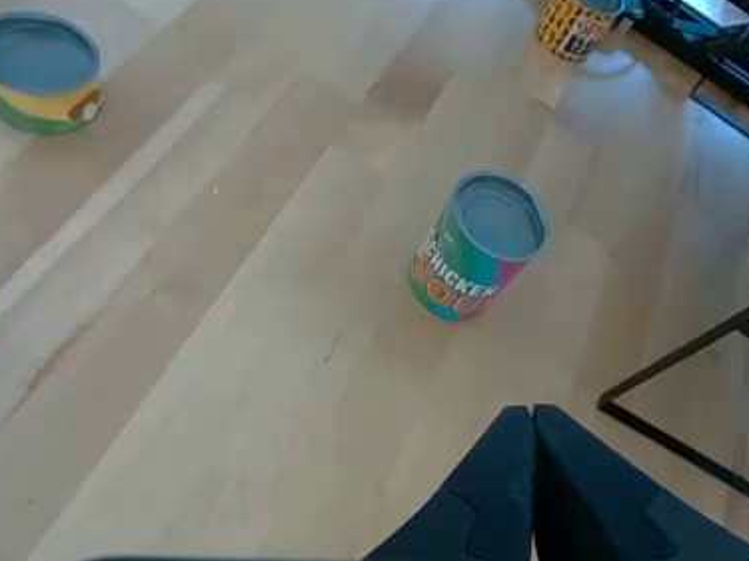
**Question:** Please say distance from gripper finger tip until the can at column 488, row 236. [cm]
**Answer:** around 28.8 centimetres

